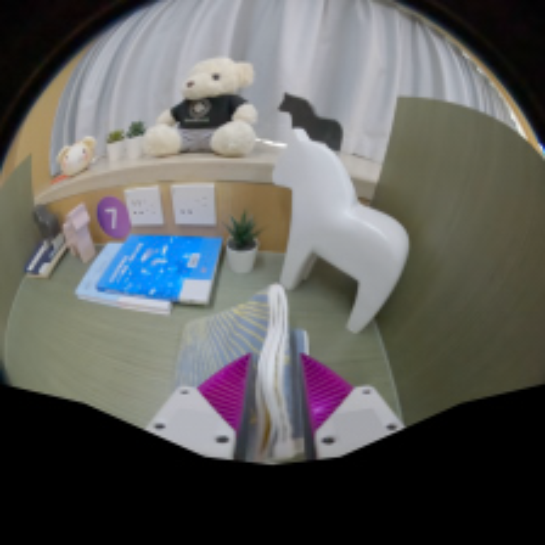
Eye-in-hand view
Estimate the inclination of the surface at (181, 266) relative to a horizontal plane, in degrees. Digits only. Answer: 1
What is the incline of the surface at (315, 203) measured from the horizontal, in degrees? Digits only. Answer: 81
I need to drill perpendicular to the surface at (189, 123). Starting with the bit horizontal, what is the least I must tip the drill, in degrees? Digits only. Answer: 10
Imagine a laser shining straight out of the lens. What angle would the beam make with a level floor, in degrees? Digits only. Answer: 42
